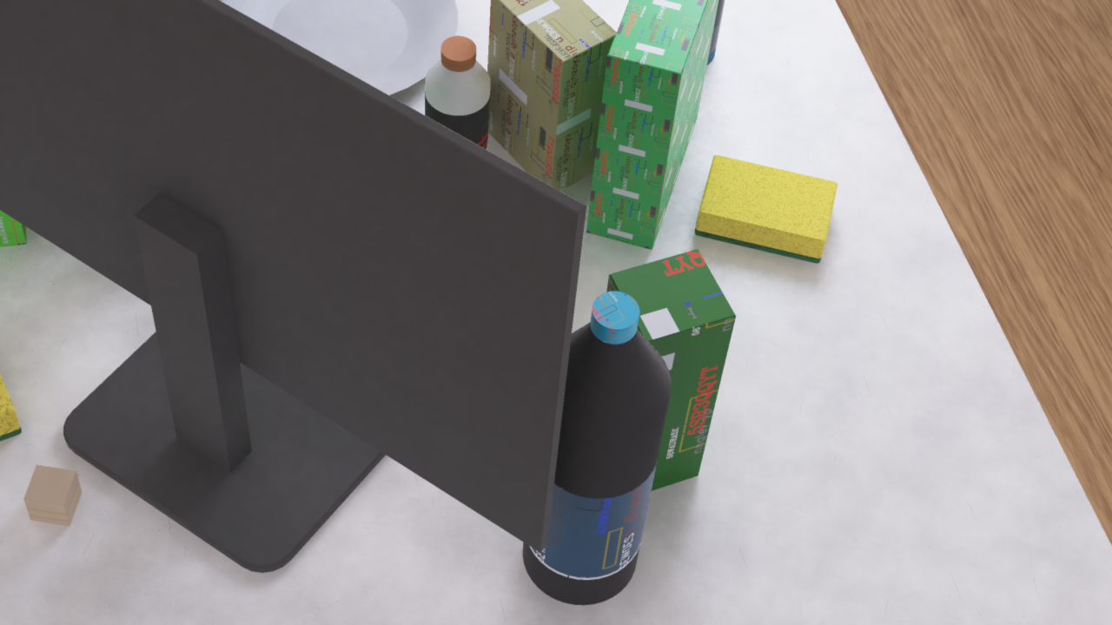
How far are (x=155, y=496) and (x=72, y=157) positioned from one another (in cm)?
27.9

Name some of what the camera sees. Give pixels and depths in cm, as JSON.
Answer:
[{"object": "sponge", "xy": [766, 208], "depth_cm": 156.3}, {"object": "bottle", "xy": [603, 457], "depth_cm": 119.0}]

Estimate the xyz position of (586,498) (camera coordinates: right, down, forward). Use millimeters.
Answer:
(21, 127, 1234)

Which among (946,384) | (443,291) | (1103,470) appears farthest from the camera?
(1103,470)

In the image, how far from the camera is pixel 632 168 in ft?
4.898

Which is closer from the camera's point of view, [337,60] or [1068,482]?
[1068,482]

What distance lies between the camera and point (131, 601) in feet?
4.381

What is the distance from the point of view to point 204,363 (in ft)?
4.221

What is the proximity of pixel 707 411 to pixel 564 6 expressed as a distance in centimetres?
37.6

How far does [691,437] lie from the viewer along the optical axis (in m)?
1.376

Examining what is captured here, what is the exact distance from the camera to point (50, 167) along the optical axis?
4.212 feet

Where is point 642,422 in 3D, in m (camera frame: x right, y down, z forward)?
(0.056, 0.071, 1.174)

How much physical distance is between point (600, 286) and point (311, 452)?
0.294 m

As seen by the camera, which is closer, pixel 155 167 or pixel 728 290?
pixel 155 167

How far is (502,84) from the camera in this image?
1568mm

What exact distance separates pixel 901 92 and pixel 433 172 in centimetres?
205.8

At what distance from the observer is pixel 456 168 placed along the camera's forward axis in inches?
38.84

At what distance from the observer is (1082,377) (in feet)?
8.586
